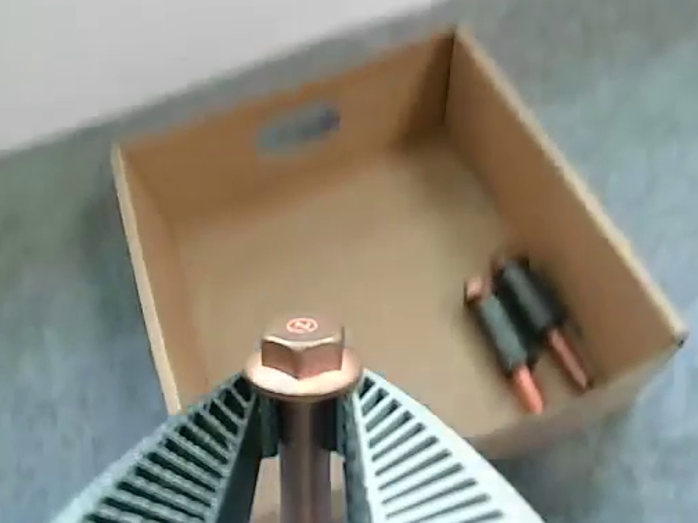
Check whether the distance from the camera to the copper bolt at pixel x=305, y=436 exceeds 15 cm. no
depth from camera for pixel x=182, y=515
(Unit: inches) approximately 3.3 in
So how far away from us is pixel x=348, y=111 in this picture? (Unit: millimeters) approximately 338 mm
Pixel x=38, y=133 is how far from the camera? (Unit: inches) approximately 15.7 in
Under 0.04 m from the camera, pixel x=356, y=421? no
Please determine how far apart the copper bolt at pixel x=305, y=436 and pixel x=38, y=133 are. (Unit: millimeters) approximately 366 mm
